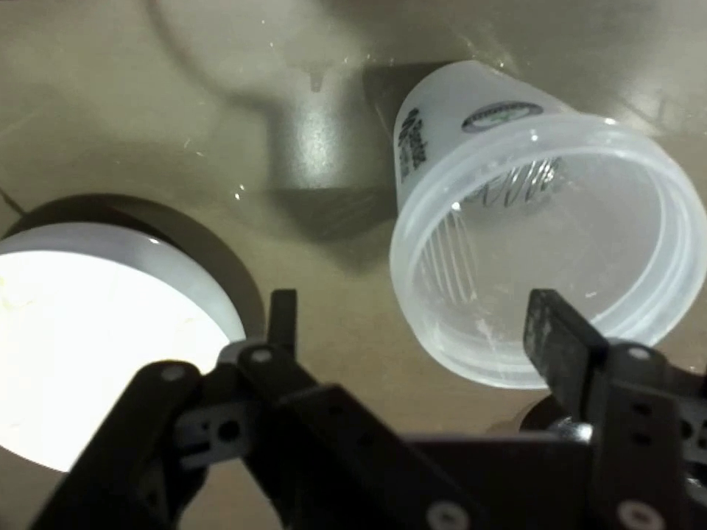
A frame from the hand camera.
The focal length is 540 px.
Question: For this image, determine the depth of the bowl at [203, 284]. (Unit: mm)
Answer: It's roughly 275 mm from the lens.

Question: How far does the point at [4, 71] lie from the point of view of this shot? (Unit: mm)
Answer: 250 mm or so.

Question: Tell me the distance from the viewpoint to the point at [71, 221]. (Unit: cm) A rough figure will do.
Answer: The point at [71, 221] sits about 30 cm away.

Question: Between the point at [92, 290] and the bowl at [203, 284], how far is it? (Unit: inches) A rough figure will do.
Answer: roughly 2 in

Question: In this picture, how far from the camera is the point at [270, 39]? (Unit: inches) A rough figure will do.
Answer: Around 10 in.

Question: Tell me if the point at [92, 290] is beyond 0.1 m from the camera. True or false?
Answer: true

